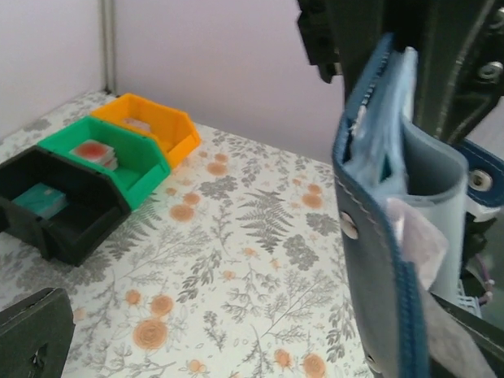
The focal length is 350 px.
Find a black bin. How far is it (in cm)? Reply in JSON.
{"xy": [59, 233], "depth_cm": 43.7}
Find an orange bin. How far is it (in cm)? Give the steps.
Position in the image: (174, 134)
Edge pixels: (116, 99), (193, 149)
Size in the image = sqrt((193 - 116)^2 + (149 - 99)^2) = 92 px
Real size: about 18.5 cm
Distance = focal length * real size / size in the image = 350 * 18.5 / 92 = 70.4 cm
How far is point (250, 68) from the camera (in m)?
0.796
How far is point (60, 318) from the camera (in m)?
0.090
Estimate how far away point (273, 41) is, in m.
0.748
